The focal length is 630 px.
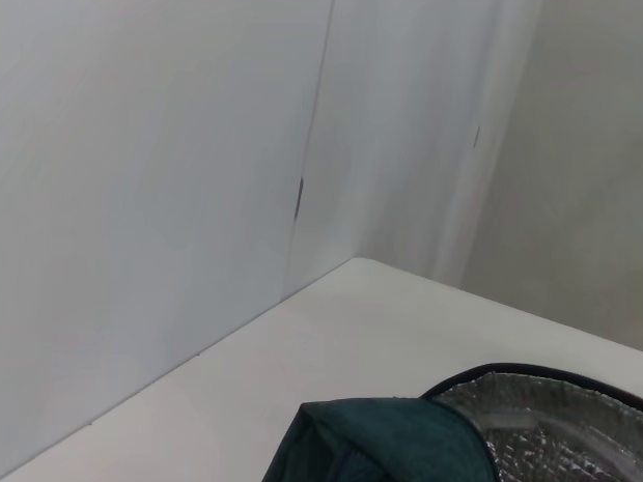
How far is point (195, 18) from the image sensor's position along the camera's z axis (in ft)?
1.34

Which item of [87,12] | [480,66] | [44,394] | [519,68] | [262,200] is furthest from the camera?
[519,68]

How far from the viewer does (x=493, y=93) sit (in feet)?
3.92

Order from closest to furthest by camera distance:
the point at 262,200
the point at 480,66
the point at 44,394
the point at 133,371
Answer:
the point at 44,394, the point at 133,371, the point at 262,200, the point at 480,66

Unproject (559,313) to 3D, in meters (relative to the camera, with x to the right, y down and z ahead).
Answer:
(0.565, 0.173, 1.521)

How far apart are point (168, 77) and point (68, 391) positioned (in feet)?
0.73

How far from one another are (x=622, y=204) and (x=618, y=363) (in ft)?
2.50

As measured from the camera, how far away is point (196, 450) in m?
0.47

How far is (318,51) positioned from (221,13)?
0.15 m

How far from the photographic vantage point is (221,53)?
0.44 metres

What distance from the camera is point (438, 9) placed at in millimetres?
789

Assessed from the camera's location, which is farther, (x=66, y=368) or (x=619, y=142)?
(x=619, y=142)

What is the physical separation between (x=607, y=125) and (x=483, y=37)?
0.52 meters

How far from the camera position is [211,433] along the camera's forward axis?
1.621 ft

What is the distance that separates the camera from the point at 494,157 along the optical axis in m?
1.42

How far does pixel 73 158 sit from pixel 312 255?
38.6 centimetres

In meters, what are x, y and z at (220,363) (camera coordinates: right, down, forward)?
(-0.094, 0.114, 0.588)

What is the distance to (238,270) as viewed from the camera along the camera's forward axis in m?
0.58

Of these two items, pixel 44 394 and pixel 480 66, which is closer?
pixel 44 394

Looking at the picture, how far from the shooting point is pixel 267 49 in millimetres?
491

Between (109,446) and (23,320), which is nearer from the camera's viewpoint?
(23,320)

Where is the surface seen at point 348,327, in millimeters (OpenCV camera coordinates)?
(31, 97, 706)

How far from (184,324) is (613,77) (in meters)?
1.18
